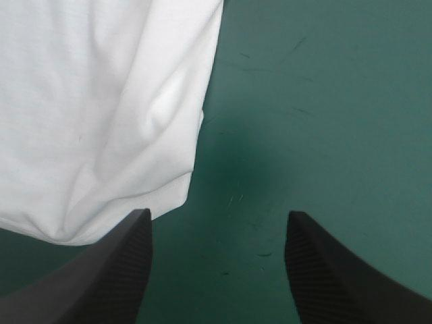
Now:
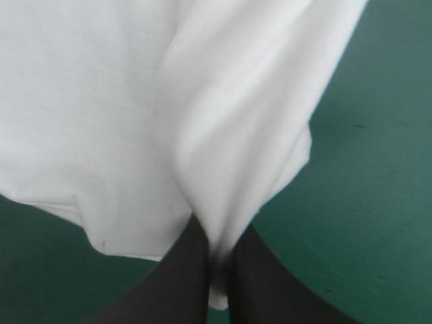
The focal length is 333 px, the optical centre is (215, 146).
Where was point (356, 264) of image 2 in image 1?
[234, 245]
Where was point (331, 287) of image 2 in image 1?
[220, 269]
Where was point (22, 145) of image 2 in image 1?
out of view
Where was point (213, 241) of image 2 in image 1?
moved
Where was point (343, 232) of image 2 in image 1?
[220, 218]
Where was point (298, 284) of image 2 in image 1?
on the gripper
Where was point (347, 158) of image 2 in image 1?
[211, 159]
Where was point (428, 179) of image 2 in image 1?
[265, 168]
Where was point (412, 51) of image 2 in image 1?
[231, 84]
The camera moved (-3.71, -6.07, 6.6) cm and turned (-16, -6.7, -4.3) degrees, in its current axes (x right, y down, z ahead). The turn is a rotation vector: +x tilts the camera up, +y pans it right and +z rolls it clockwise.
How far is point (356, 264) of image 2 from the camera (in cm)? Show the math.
Match in image 1: (234, 245)
Lens distortion: small
Corrected for the turn = (234, 245) rotated by (16, 6.7, 4.3) degrees = (268, 152)
Shift in y = 152 - 264 = -112 px
Pixels from centre = 152 - 146 = 6 px
Depth = (focal length × move down - pixels from centre × move ahead) / shift = (333 × (-6.07) - 6 × 6.6) / (-112) = (-2021.31 - 39.6) / (-112) = -2060.91 / (-112) = 18.4 cm
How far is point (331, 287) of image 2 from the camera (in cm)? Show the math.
Match in image 1: (220, 269)
Lens distortion: small
Corrected for the turn = (220, 269) rotated by (16, 6.7, 4.3) degrees = (253, 173)
Shift in y = 173 - 287 = -114 px
Pixels from centre = 173 - 146 = 27 px
Depth = (focal length × move down - pixels from centre × move ahead) / shift = (333 × (-6.07) - 27 × 6.6) / (-114) = (-2021.31 - 178.2) / (-114) = -2199.51 / (-114) = 19.3 cm
